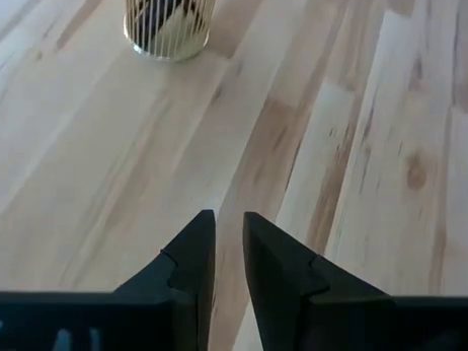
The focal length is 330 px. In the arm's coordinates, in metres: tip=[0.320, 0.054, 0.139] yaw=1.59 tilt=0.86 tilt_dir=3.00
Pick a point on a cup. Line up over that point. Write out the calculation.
Cup: pixel (170, 22)
Where the gripper would land: (185, 290)
Error right in the picture ≈ -0.025 m
Error up in the picture ≈ 0.196 m
Picture right, in the arm's axes = (cos(yaw), sin(yaw)) = (cos(1.59), sin(1.59)) = (-0.019, 1.000)
Picture up, in the arm's axes = (-sin(yaw), cos(yaw)) = (-1.000, -0.019)
Move = error right · picture right + error up · picture up = -0.025 · (-0.019, 1.000) + 0.196 · (-1.000, -0.019) = (-0.196, -0.029) m
Target = tip + move = (0.320, 0.054) + (-0.196, -0.029) = (0.124, 0.025) m
Length of the move = √((-0.196)² + (-0.029)²) = 0.198 m
Lined up to begin with (within 0.02 m)? 0.198 ≥ 0.02, so no
